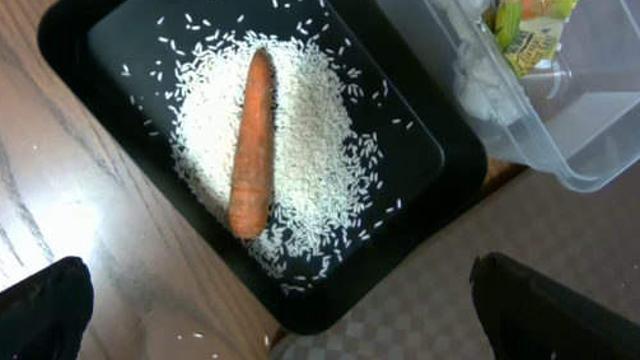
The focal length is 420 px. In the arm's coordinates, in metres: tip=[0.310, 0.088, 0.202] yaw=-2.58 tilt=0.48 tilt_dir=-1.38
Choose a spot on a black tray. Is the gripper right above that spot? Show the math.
Black tray: pixel (73, 17)
Where the gripper would land: (224, 175)
Offset right in the image ≈ -0.098 m
Offset up in the image ≈ 0.105 m
Image right, in the arm's axes = (cos(yaw), sin(yaw)) = (cos(-2.58), sin(-2.58)) = (-0.846, -0.533)
Image up, in the arm's axes = (-sin(yaw), cos(yaw)) = (0.533, -0.846)
Move = offset right × image right + offset up × image up = -0.098 × (-0.846, -0.533) + 0.105 × (0.533, -0.846) = (0.139, -0.037) m
Goal = tip + move = (0.310, 0.088) + (0.139, -0.037) = (0.449, 0.051) m
Distance to move = √(0.139² + (-0.037)²) = 0.144 m
Lined up (within 0.02 m)? 0.144 ≥ 0.02, so no
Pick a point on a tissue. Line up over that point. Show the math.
Tissue: pixel (480, 80)
Where the gripper would land: (224, 175)
Offset right in the image ≈ 0.161 m
Offset up in the image ≈ 0.066 m
Image right, in the arm's axes = (cos(yaw), sin(yaw)) = (cos(-2.58), sin(-2.58)) = (-0.846, -0.533)
Image up, in the arm's axes = (-sin(yaw), cos(yaw)) = (0.533, -0.846)
Move = offset right × image right + offset up × image up = 0.161 × (-0.846, -0.533) + 0.066 × (0.533, -0.846) = (-0.101, -0.142) m
Goal = tip + move = (0.310, 0.088) + (-0.101, -0.142) = (0.209, -0.054) m
Distance to move = √((-0.101)² + (-0.142)²) = 0.174 m
Lined up already (within 0.02 m)? 0.174 ≥ 0.02, so no
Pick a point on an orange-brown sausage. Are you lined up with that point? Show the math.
Orange-brown sausage: pixel (250, 144)
Where the gripper would land: (224, 175)
Offset right in the image ≈ 0.016 m
Offset up in the image ≈ 0.023 m
Image right, in the arm's axes = (cos(yaw), sin(yaw)) = (cos(-2.58), sin(-2.58)) = (-0.846, -0.533)
Image up, in the arm's axes = (-sin(yaw), cos(yaw)) = (0.533, -0.846)
Move = offset right × image right + offset up × image up = 0.016 × (-0.846, -0.533) + 0.023 × (0.533, -0.846) = (-0.001, -0.028) m
Goal = tip + move = (0.310, 0.088) + (-0.001, -0.028) = (0.309, 0.060) m
Distance to move = √((-0.001)² + (-0.028)²) = 0.028 m
Lined up (within 0.02 m)? 0.028 ≥ 0.02, so no
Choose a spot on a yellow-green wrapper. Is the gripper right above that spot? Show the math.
Yellow-green wrapper: pixel (532, 10)
Where the gripper would land: (224, 175)
Offset right in the image ≈ 0.203 m
Offset up in the image ≈ 0.114 m
Image right, in the arm's axes = (cos(yaw), sin(yaw)) = (cos(-2.58), sin(-2.58)) = (-0.846, -0.533)
Image up, in the arm's axes = (-sin(yaw), cos(yaw)) = (0.533, -0.846)
Move = offset right × image right + offset up × image up = 0.203 × (-0.846, -0.533) + 0.114 × (0.533, -0.846) = (-0.111, -0.205) m
Goal = tip + move = (0.310, 0.088) + (-0.111, -0.205) = (0.199, -0.117) m
Distance to move = √((-0.111)² + (-0.205)²) = 0.233 m
Lined up (within 0.02 m)? 0.233 ≥ 0.02, so no
